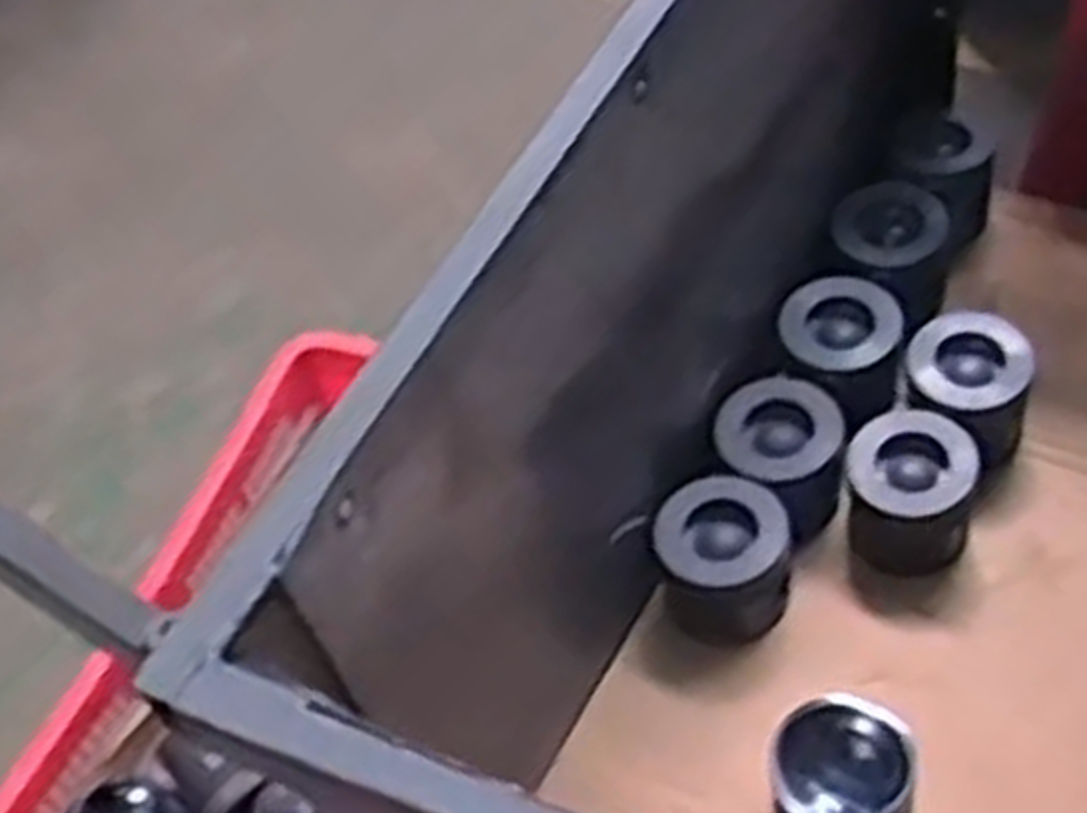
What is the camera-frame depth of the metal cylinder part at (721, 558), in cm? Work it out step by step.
Edges: (722, 474), (722, 643)
Actual size across the line of sight ≈ 11.2 cm
Apparent size = 643 - 474 = 169 px
Focal length ≈ 1580 px
Distance = focal length * actual size / apparent size = 1580 * 11.2 / 169 = 104.7 cm
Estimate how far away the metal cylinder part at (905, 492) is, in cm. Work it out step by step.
Edges: (912, 407), (912, 578)
Actual size across the line of sight ≈ 11.6 cm
Apparent size = 578 - 407 = 171 px
Distance = focal length * actual size / apparent size = 1580 * 11.6 / 171 = 107.2 cm
